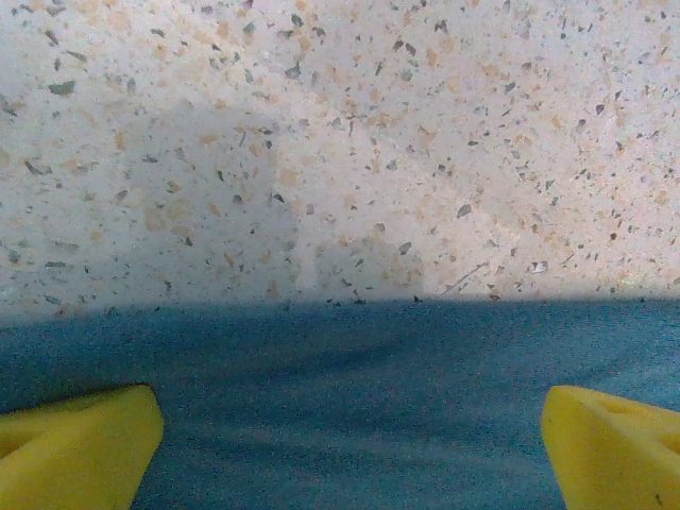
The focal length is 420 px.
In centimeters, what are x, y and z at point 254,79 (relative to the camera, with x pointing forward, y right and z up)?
(8.6, -1.8, 3.7)

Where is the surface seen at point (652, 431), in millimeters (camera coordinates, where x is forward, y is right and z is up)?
(69, 53, -30)

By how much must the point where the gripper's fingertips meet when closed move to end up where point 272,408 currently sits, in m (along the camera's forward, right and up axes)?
(0.007, -0.018, -0.003)

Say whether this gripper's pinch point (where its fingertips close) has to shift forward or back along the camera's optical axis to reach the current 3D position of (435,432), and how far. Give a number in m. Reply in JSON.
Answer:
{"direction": "forward", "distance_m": 0.022}

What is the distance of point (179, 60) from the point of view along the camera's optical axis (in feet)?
0.267

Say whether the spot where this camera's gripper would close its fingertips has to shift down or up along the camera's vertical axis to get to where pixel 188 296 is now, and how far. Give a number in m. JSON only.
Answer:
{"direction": "up", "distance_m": 0.025}

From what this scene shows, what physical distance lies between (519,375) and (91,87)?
0.126 m

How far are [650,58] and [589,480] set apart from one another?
0.112 meters

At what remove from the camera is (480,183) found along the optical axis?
0.107 meters

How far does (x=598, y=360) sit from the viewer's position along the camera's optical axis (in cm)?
12.8

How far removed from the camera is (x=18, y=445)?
7.1cm

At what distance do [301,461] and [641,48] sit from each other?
0.145m

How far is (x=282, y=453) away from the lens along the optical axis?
0.104 metres

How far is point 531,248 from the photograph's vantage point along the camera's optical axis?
0.116 meters

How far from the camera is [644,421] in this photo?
72 millimetres

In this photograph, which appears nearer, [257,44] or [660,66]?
[257,44]

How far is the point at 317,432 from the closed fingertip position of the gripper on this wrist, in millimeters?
18

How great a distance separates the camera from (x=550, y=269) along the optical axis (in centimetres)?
12.0

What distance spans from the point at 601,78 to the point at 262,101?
0.092m

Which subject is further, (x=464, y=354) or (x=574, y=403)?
(x=464, y=354)

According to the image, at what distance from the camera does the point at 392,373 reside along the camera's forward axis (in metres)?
0.107

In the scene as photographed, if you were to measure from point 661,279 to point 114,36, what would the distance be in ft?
0.548

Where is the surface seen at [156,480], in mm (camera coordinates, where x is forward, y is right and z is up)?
(95, -43, -53)

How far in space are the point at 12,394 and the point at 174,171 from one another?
0.180ft
